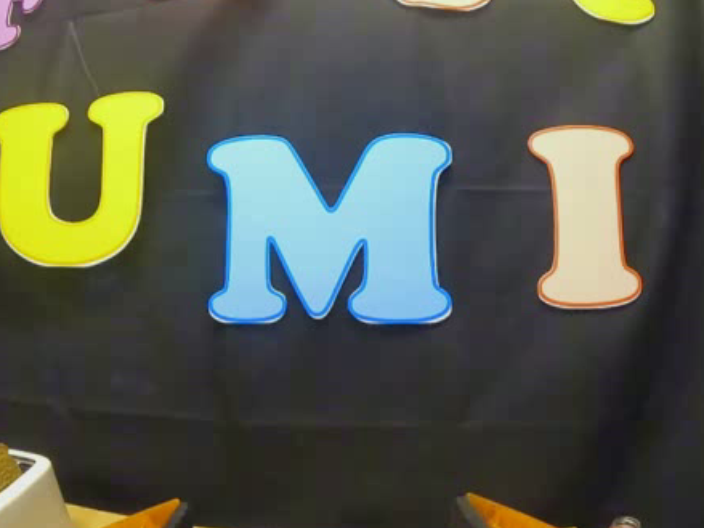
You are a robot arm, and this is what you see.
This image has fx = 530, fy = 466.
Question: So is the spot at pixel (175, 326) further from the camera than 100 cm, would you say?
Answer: no

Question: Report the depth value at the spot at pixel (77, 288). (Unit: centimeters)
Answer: 71.0 cm

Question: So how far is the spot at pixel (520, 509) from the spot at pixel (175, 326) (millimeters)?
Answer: 623 mm

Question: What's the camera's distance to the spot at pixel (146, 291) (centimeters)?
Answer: 71.1 cm

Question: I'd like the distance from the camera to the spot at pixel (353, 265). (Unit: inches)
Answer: 28.0 in

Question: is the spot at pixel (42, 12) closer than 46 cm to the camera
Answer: no

